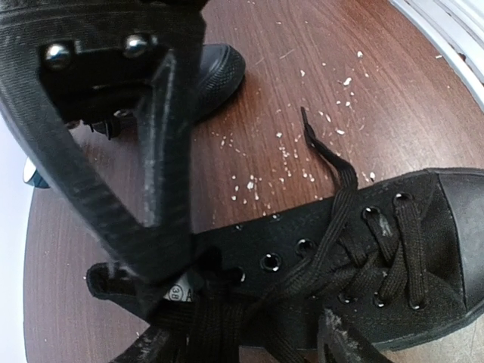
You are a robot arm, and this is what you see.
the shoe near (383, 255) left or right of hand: right
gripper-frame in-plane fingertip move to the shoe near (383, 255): right by 2.2 inches, up by 0.9 inches
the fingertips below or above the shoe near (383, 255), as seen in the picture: below
